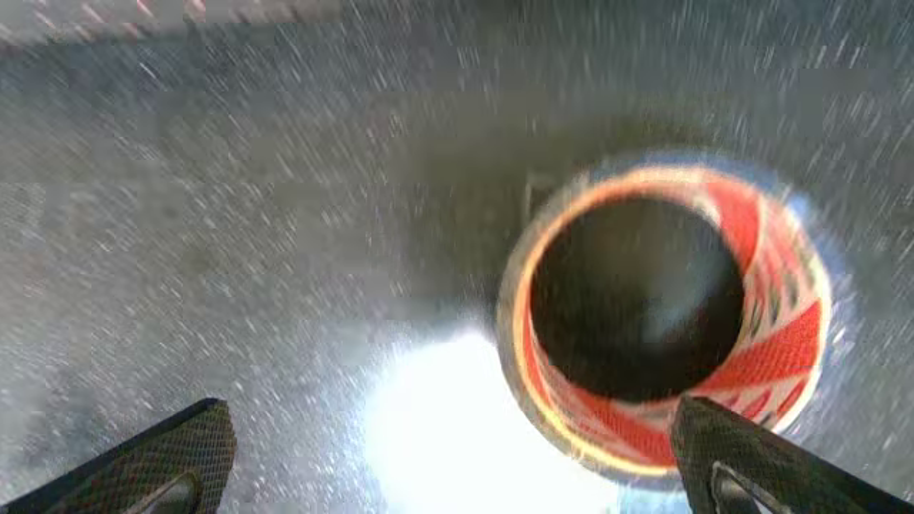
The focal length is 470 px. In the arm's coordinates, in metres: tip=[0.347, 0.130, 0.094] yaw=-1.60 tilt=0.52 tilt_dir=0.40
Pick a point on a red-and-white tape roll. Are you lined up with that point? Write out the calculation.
Red-and-white tape roll: at (664, 336)
Spot straight below the gripper: (508, 335)
Error right in the image ~ 0.057 m
Error up in the image ~ 0.005 m
Image right, in the arm's axes = (cos(yaw), sin(yaw)) = (cos(-1.60), sin(-1.60)) = (-0.029, -1.000)
Image up, in the arm's axes = (-sin(yaw), cos(yaw)) = (1.000, -0.029)
Move = error right * image right + error up * image up = 0.057 * (-0.029, -1.000) + 0.005 * (1.000, -0.029) = (0.003, -0.057) m
Target = tip + move = (0.347, 0.130) + (0.003, -0.057) = (0.350, 0.073) m
Distance to move = sqrt(0.003**2 + (-0.057)**2) = 0.057 m
Lined up (within 0.02 m)? 0.057 >= 0.02, so no
